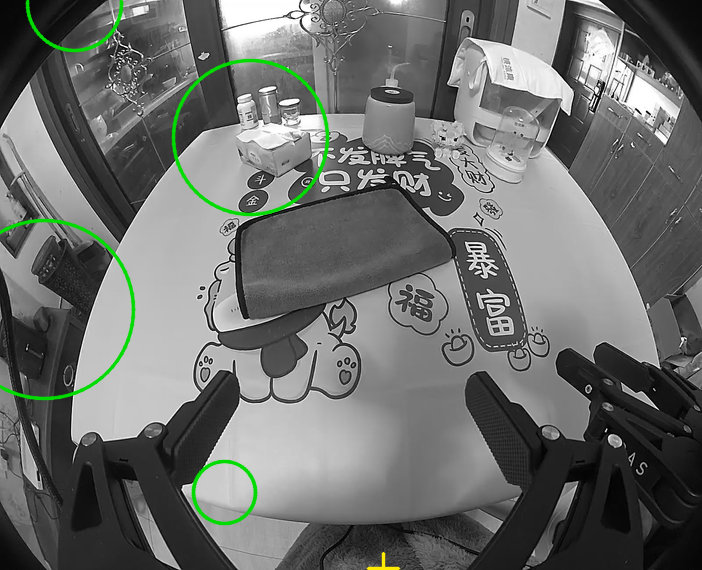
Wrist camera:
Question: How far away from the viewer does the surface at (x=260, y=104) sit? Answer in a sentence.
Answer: From where the picture was taken, the surface at (x=260, y=104) is about 60.6 centimetres away.

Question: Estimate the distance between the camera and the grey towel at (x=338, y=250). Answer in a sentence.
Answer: The grey towel at (x=338, y=250) lies at roughly 37.5 centimetres from the camera.

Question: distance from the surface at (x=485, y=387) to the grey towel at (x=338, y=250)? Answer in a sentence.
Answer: The distance of the surface at (x=485, y=387) from the grey towel at (x=338, y=250) is about 30.7 centimetres.

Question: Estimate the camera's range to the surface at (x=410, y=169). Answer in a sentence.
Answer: The surface at (x=410, y=169) appears at a camera distance of 49.7 centimetres.

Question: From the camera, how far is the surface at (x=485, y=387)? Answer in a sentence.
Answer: The estimated depth of the surface at (x=485, y=387) from the camera is 9.4 centimetres.

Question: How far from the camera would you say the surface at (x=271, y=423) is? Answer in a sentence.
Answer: The photo places the surface at (x=271, y=423) at a depth of 27.0 centimetres.

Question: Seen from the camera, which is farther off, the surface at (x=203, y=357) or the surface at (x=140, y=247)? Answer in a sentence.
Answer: Of the surface at (x=203, y=357) and the surface at (x=140, y=247), the one with the larger depth is the surface at (x=140, y=247).

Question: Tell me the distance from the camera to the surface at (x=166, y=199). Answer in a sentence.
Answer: As far as I can tell, the surface at (x=166, y=199) is 47.4 centimetres from the camera.

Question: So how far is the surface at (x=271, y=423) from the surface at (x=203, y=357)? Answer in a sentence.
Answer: The vector from the surface at (x=271, y=423) to the surface at (x=203, y=357) has a length of 12.4 centimetres.

